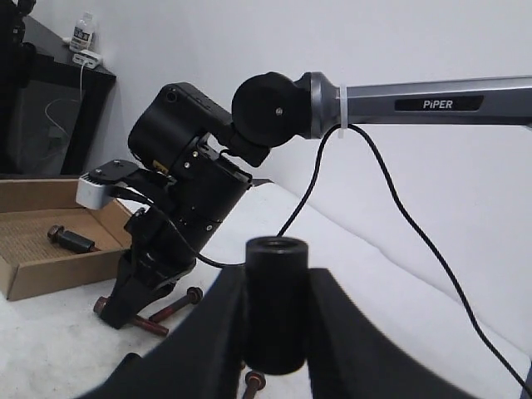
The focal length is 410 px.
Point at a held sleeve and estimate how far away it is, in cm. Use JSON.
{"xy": [276, 303], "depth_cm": 10.4}
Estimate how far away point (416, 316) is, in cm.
65.2
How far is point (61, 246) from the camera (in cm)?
46.7
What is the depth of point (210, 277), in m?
0.53
